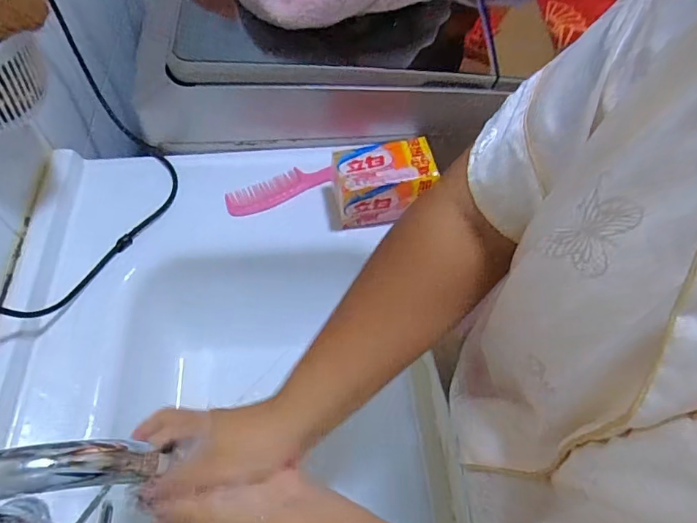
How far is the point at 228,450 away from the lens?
12.47 inches

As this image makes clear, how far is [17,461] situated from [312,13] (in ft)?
1.72

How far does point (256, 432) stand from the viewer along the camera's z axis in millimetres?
324

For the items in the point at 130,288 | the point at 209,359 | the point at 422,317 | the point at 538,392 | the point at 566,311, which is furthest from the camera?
the point at 209,359

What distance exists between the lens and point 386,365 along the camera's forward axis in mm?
338

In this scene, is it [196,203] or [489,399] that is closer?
[489,399]

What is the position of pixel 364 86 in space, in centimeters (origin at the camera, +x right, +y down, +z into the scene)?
(1.8, -21.8, 59.8)

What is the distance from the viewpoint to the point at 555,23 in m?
2.10

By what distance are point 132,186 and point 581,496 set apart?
58.2cm

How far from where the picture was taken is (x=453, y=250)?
32.8 centimetres

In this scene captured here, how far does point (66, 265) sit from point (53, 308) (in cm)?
5.4

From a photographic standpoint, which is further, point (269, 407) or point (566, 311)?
point (269, 407)

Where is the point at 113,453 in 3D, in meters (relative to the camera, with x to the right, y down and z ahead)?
(-0.130, 0.106, 0.257)

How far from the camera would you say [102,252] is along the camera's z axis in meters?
0.56

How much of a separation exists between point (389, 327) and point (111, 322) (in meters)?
0.37

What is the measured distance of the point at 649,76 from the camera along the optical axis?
0.21 m

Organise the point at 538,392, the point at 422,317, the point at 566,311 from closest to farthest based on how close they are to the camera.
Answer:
1. the point at 566,311
2. the point at 538,392
3. the point at 422,317

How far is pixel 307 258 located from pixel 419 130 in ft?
0.77

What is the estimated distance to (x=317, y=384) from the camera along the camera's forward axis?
1.099 ft

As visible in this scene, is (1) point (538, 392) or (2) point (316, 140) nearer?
(1) point (538, 392)

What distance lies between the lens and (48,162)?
23.64 inches

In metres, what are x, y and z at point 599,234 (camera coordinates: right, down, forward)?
(0.117, -0.013, 0.232)

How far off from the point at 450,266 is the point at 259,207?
13.46 inches
